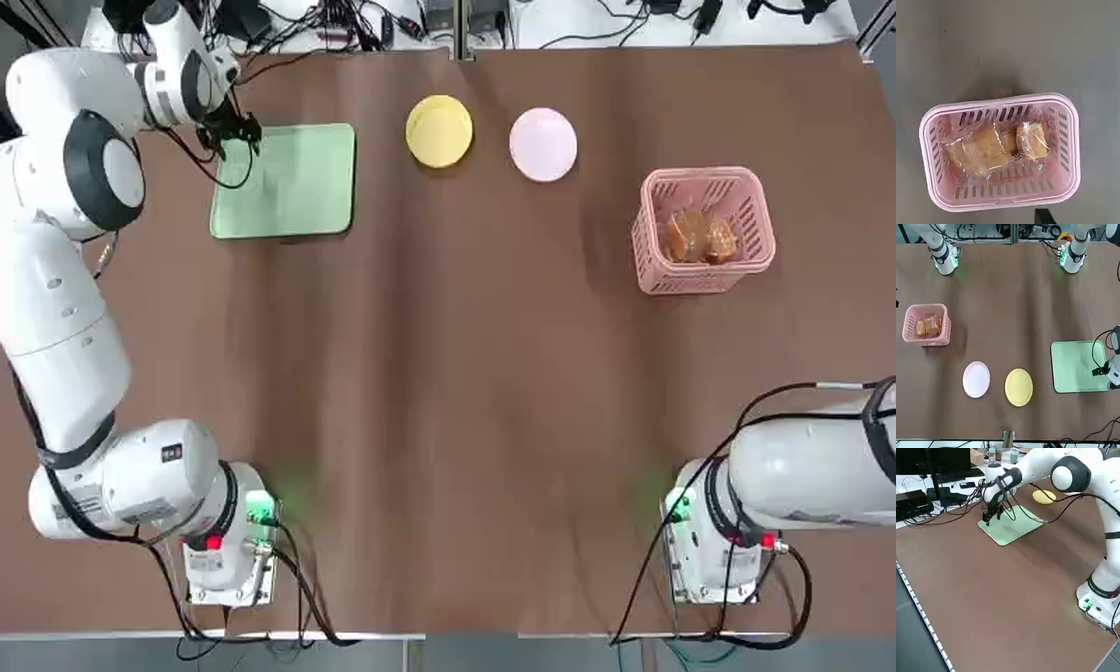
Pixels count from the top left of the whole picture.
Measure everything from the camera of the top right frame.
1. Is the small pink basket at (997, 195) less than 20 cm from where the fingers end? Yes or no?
no
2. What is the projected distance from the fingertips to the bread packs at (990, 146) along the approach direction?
34.1 cm from the fingertips.
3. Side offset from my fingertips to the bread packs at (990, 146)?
Around 3.8 cm to the right.
